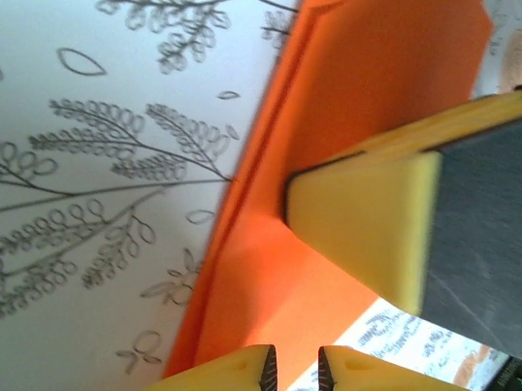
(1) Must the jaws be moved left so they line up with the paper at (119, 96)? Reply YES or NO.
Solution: YES
